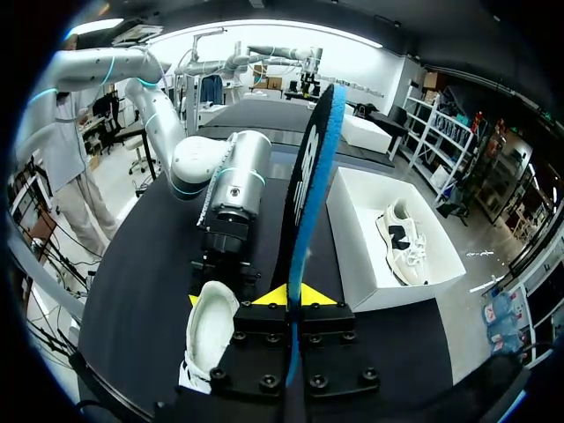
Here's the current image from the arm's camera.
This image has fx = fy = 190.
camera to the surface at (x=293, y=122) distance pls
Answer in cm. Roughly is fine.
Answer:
129 centimetres
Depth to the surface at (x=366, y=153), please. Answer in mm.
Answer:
1090 millimetres
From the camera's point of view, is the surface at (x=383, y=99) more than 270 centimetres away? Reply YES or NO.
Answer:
YES
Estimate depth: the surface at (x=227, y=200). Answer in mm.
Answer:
310 millimetres
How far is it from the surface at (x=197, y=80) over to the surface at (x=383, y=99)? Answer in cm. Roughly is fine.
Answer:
398 centimetres
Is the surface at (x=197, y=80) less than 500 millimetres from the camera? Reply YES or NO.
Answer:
NO
